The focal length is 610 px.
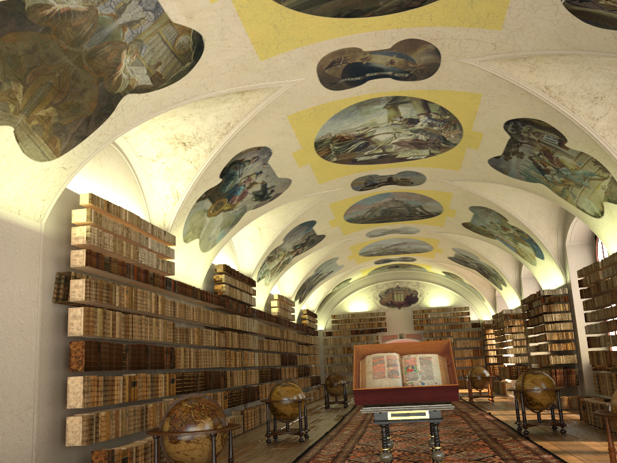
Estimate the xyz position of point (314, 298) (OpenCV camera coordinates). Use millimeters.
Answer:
(395, 4054, 36775)

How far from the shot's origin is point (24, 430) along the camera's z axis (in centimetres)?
875

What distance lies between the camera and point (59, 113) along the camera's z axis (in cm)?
900

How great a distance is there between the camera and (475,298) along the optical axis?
37.5 m

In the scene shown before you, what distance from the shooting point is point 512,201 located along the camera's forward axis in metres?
19.7

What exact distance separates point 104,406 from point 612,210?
1210 centimetres

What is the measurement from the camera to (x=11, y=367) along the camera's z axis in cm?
859

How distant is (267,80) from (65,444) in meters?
7.33

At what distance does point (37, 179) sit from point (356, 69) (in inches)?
250

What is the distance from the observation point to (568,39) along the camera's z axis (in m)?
10.1

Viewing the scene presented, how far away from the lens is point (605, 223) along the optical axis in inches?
599

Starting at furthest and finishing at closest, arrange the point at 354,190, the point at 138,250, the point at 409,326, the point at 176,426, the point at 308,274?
1. the point at 409,326
2. the point at 308,274
3. the point at 354,190
4. the point at 138,250
5. the point at 176,426

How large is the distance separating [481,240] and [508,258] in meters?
1.76

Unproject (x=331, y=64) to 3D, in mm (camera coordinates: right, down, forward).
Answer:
(443, -3238, 11814)

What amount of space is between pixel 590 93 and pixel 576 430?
293 inches

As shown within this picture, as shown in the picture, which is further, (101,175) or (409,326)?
(409,326)

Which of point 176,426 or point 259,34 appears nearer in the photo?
point 176,426

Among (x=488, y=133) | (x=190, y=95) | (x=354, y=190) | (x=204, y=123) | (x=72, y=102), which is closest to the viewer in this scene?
(x=72, y=102)

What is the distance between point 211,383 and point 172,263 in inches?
151

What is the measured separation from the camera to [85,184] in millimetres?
11355

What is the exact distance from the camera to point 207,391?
17.3 m

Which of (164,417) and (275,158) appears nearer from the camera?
(164,417)

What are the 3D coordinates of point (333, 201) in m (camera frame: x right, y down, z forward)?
(0.86, -1.02, 20.88)
